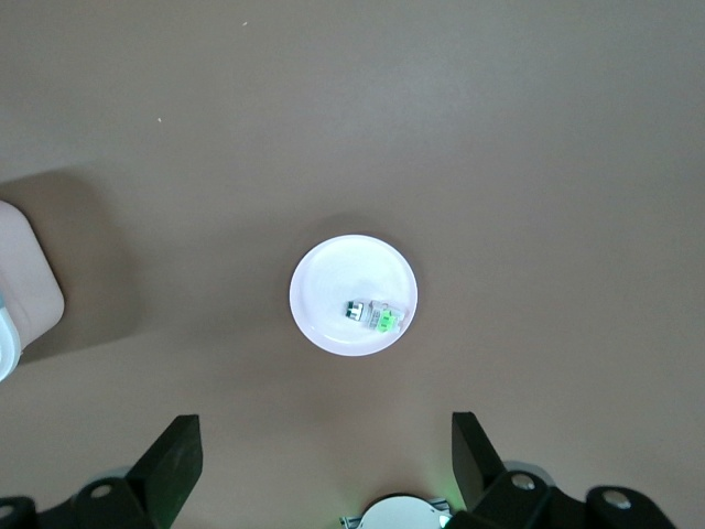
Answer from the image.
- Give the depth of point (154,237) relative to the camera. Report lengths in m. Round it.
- 0.61 meters
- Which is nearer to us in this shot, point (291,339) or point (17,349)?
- Point (17,349)
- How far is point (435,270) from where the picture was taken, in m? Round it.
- 0.63 meters
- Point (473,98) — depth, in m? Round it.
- 0.56 meters
